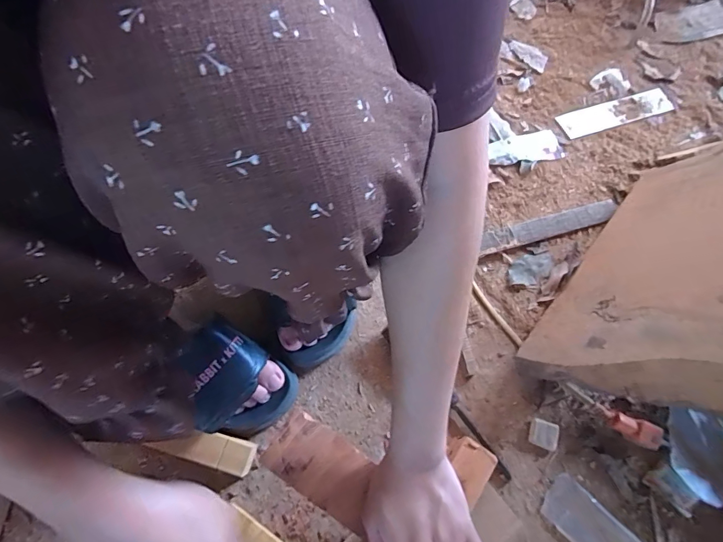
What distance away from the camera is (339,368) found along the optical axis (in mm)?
526

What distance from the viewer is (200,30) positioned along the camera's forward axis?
0.297ft

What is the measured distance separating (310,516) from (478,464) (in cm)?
20.7

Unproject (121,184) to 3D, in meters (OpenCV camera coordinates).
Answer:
(-0.062, -0.022, 0.105)

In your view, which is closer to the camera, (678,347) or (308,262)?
(308,262)

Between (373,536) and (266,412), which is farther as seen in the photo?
(266,412)

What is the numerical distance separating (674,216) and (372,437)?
0.48 m

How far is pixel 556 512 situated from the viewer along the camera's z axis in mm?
471

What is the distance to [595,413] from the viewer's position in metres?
0.50

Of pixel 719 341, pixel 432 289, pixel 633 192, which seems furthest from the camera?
pixel 633 192

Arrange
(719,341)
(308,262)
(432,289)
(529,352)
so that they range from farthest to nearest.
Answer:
1. (529,352)
2. (719,341)
3. (432,289)
4. (308,262)

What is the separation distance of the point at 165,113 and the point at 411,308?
214 millimetres

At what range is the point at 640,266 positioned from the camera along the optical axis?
500 millimetres

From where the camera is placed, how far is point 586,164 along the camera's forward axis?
0.68 m

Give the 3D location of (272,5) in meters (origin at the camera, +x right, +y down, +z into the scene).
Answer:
(-0.021, -0.062, 0.096)

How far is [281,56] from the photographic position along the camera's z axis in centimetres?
9.7

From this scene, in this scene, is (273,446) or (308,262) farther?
(273,446)

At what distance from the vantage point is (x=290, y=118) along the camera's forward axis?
0.333ft

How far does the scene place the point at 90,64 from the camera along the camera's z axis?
94mm

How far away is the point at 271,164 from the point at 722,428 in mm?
633

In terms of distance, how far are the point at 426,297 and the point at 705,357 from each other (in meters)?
0.25

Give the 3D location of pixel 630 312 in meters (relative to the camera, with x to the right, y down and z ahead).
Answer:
(0.289, 0.045, 0.439)

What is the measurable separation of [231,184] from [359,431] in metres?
0.45
